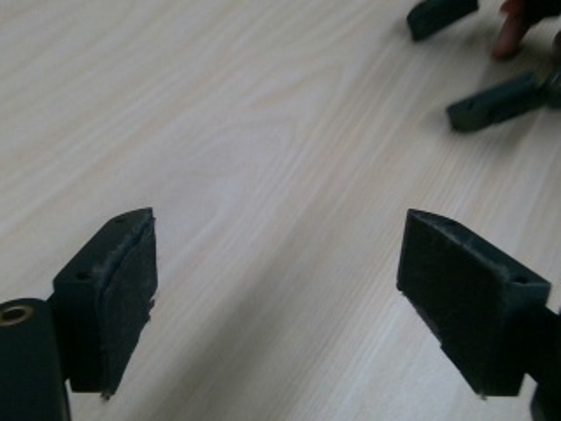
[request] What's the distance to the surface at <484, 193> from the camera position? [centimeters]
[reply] 21.1 cm
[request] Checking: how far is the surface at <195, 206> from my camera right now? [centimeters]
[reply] 17.4 cm
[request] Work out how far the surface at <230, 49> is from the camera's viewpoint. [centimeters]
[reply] 22.9 cm
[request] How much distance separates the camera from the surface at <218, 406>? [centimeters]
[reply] 13.8 cm
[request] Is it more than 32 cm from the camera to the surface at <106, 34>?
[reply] no
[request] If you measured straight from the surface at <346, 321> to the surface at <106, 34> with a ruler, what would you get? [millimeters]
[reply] 207 mm
